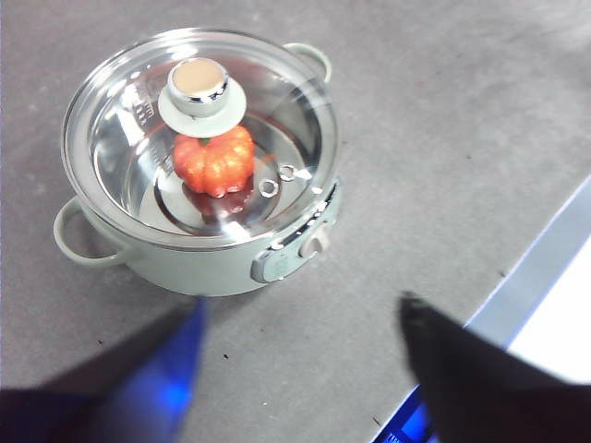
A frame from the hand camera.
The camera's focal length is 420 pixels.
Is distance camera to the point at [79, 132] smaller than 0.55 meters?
Yes.

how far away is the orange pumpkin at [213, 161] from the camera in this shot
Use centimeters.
40.1 centimeters.

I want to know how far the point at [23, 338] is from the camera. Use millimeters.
413 millimeters.

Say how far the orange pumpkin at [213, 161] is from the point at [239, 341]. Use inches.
7.2 inches.

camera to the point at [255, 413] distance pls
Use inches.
15.7 inches.

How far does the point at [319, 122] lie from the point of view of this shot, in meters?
0.407 meters.

